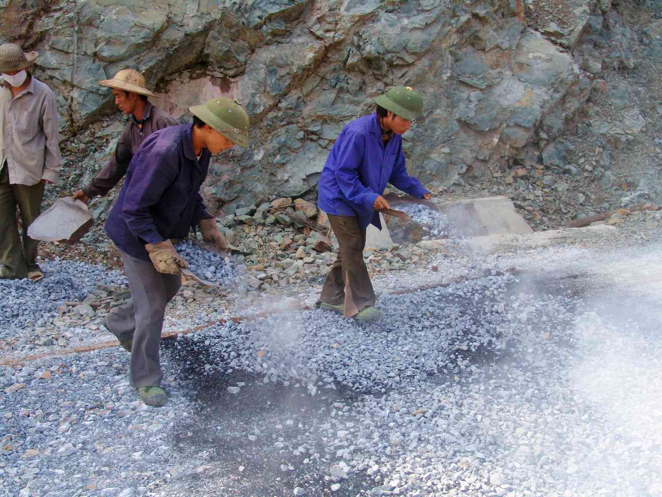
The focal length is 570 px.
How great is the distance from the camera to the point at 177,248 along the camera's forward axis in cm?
555

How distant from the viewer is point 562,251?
6754 mm

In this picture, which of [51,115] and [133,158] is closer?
[133,158]

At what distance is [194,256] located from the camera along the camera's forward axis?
564 centimetres

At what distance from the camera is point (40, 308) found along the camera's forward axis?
16.9ft

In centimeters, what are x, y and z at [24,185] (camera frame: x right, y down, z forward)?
(-291, -60, 541)

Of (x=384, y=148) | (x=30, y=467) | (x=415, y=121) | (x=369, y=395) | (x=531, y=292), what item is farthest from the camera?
(x=415, y=121)

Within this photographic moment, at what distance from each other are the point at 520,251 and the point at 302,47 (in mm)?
4143

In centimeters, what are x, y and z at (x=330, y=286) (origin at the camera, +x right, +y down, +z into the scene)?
(-1, 33, 497)

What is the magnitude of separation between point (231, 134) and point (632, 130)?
31.3 ft

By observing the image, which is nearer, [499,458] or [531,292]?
[499,458]

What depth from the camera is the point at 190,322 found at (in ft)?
16.2

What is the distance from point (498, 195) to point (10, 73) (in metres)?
6.80

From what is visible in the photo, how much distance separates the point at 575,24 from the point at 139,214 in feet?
30.6

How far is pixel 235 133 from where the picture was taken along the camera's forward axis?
3.18 m

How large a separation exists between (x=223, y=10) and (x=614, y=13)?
319 inches

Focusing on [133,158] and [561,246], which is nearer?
[133,158]

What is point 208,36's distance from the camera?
307 inches

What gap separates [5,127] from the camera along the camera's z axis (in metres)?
5.32

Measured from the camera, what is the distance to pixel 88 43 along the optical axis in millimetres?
7438

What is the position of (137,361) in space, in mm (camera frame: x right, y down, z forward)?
(-1212, 709, 3582)

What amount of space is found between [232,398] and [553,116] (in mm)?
8271

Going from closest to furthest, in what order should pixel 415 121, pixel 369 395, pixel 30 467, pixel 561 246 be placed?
pixel 30 467 < pixel 369 395 < pixel 561 246 < pixel 415 121
